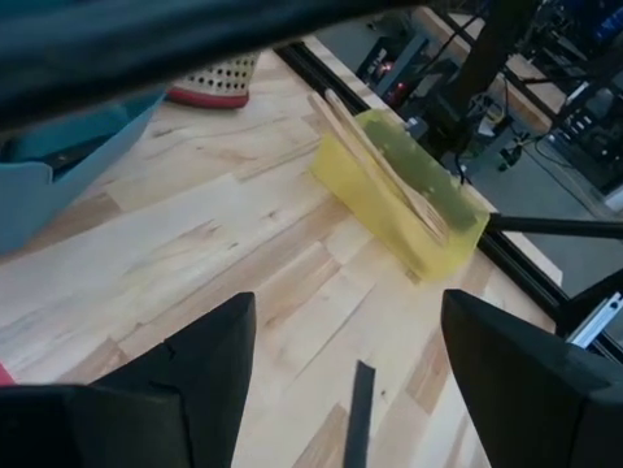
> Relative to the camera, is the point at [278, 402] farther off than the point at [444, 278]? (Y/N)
N
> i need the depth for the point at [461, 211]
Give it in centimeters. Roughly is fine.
69
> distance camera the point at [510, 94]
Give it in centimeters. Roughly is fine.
179
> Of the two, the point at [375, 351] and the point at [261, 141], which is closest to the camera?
point at [375, 351]
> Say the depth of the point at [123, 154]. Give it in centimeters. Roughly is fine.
44
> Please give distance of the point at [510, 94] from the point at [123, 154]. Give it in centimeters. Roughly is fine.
179
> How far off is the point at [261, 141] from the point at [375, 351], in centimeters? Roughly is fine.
32
